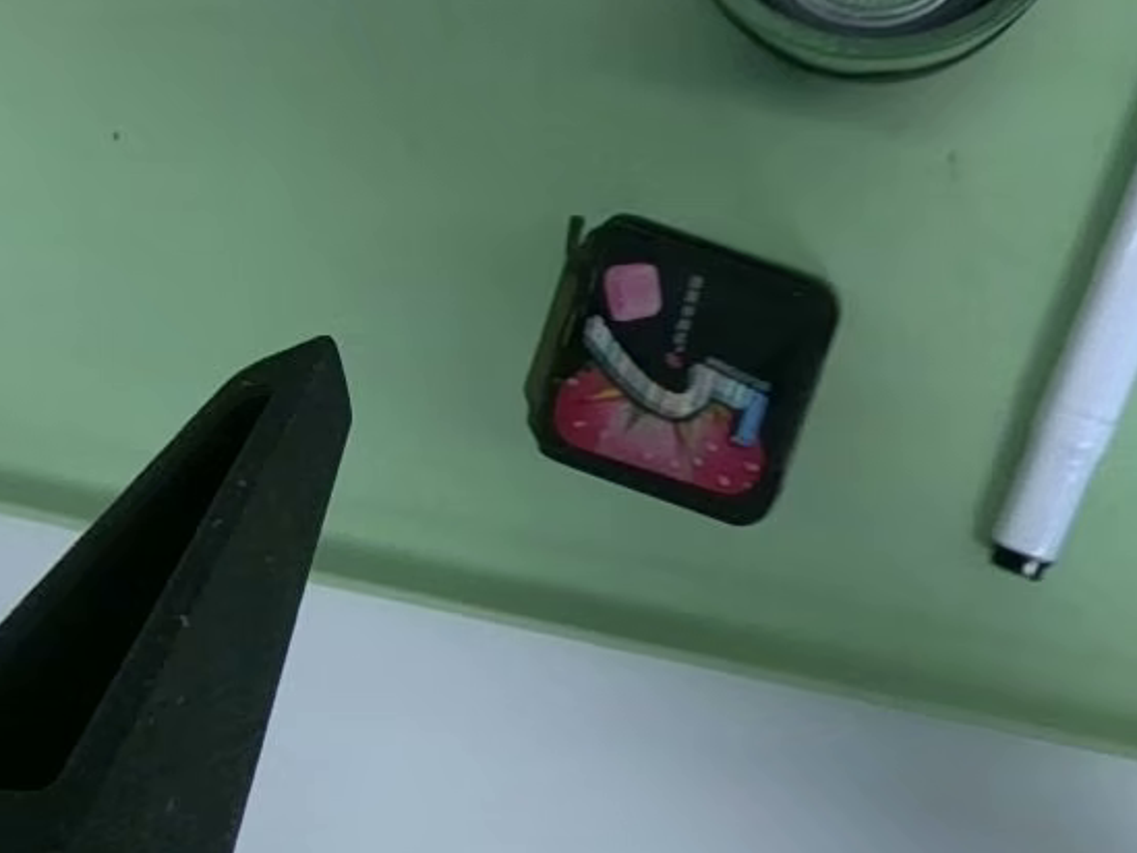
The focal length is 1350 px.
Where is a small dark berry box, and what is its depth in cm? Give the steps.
Pixel: (686, 334)
Opposite edges: (548, 323), (804, 411)
Size in pixels = sqrt((804 - 548)^2 + (411 - 323)^2) = 271 px
Physical size ≈ 4.3 cm
Distance = focal length * physical size / size in pixels = 1350 * 4.3 / 271 = 21.4 cm
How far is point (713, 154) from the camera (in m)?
0.287
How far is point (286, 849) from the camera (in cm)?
31.7
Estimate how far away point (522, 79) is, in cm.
28.8
